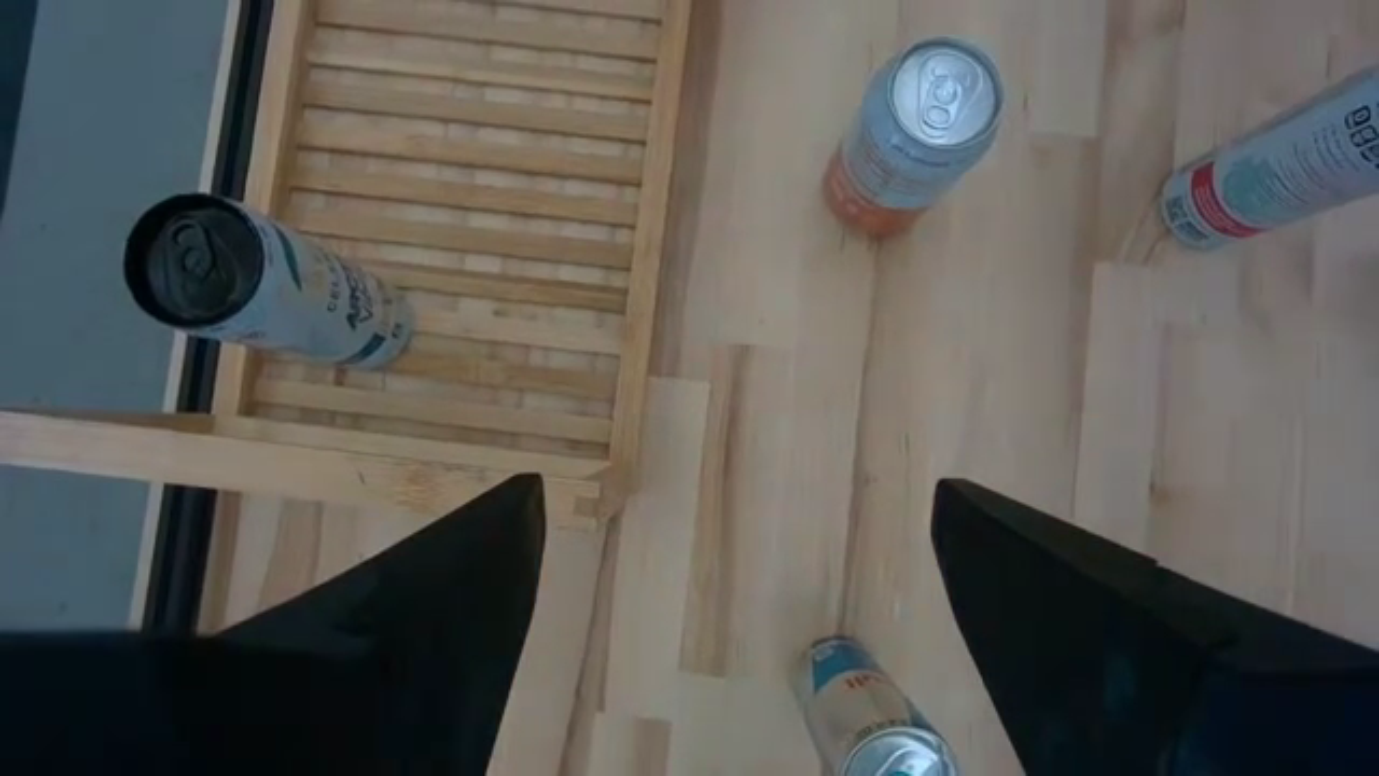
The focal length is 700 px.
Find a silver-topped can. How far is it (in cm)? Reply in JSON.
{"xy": [927, 121], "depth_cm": 31.6}
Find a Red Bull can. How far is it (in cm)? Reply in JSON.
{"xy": [873, 733], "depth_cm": 28.3}
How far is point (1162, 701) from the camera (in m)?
0.064
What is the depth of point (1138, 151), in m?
0.441
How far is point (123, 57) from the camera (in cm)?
126.1
